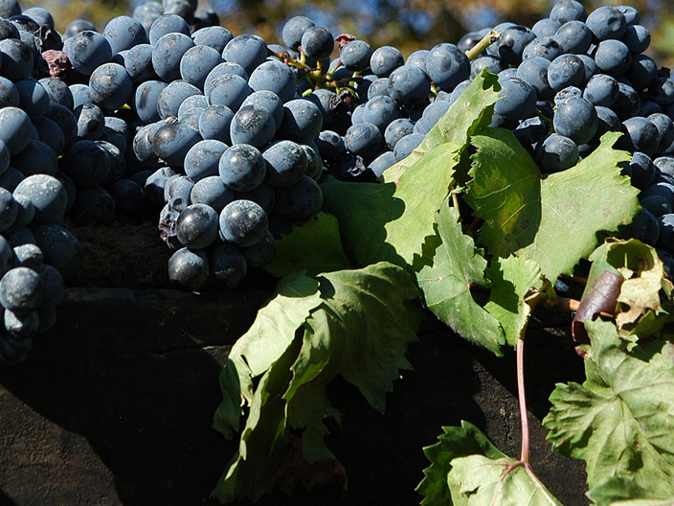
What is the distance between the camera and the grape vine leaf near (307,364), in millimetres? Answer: 421 millimetres
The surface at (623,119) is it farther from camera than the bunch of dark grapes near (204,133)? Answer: yes
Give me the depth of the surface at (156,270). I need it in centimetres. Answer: 46.3 centimetres
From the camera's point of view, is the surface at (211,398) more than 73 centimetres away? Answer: no
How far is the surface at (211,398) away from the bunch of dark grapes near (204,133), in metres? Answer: 0.100 metres
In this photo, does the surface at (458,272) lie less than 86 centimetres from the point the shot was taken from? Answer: yes
